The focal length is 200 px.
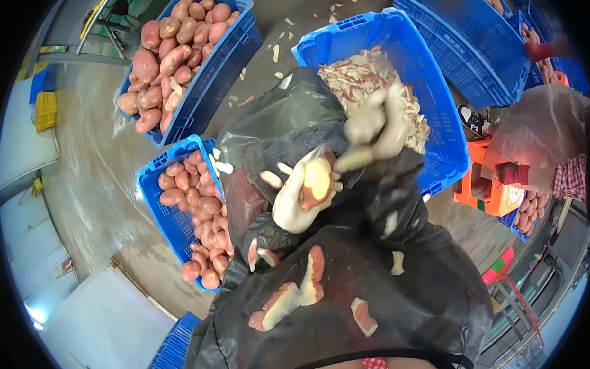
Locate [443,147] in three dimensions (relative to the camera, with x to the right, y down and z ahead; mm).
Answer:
(565, -140, 586)

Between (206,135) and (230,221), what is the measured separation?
1.808 ft

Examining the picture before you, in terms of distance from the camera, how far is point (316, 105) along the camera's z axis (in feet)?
1.07

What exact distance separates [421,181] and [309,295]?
1.777 ft

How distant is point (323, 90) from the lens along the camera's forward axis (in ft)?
1.10

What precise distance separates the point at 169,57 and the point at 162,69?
4.0 cm

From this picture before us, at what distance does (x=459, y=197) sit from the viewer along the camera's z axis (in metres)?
0.73

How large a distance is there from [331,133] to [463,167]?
0.54 meters

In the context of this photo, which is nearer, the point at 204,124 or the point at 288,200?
the point at 288,200

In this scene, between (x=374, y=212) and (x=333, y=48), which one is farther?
(x=333, y=48)

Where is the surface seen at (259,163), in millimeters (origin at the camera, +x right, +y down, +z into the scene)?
(-75, -44, 404)

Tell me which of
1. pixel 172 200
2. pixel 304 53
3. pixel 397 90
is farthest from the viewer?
pixel 172 200

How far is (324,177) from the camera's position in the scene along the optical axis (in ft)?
0.94

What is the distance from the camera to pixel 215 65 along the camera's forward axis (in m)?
0.52

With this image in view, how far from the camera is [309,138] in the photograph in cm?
33.8

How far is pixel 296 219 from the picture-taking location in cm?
32.1

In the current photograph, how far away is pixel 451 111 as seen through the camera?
43.3 cm

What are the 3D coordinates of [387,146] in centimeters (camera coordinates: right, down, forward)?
(12.8, -5.3, 24.7)

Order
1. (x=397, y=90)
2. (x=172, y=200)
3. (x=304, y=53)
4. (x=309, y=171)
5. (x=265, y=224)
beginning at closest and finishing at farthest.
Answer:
(x=397, y=90) → (x=309, y=171) → (x=265, y=224) → (x=304, y=53) → (x=172, y=200)

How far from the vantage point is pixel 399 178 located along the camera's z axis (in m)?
0.26

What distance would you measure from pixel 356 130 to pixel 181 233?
81.6 centimetres

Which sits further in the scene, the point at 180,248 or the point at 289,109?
the point at 180,248

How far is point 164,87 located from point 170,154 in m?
0.22
